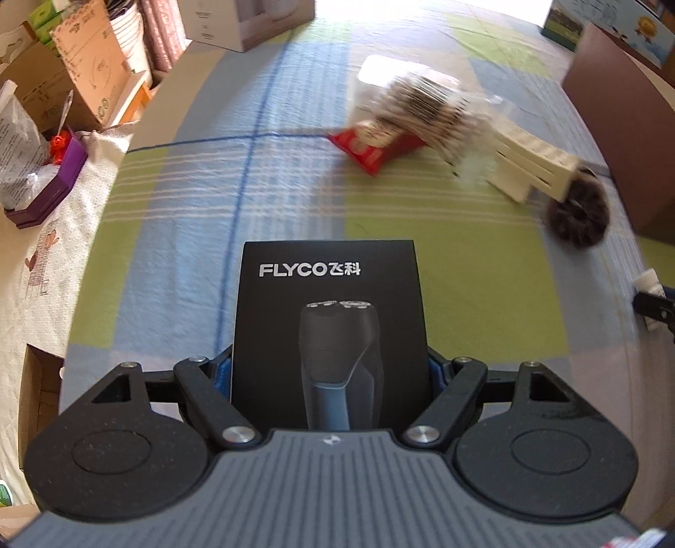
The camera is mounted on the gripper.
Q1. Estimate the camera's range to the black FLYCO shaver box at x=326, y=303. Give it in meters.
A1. roughly 0.124 m

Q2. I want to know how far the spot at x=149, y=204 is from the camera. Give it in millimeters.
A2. roughly 207 mm

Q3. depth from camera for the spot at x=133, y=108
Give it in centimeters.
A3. roughly 86.9 cm

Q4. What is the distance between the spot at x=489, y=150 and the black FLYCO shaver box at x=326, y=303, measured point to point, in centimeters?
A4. roughly 16.9 cm

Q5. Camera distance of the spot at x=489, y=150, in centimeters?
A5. roughly 19.6 cm

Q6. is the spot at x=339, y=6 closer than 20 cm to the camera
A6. no

